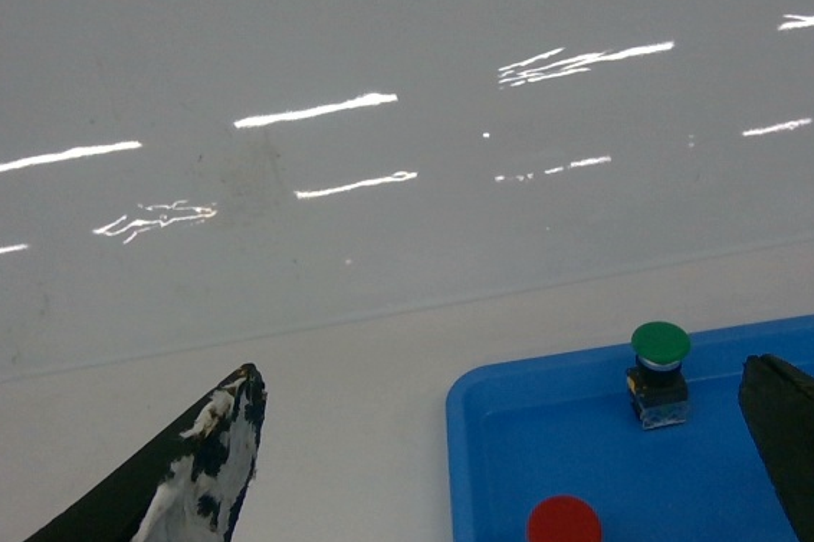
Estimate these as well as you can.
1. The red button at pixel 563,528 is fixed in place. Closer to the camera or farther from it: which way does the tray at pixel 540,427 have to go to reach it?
closer
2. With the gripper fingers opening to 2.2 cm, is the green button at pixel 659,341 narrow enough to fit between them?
no
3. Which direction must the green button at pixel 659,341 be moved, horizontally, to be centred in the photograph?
left
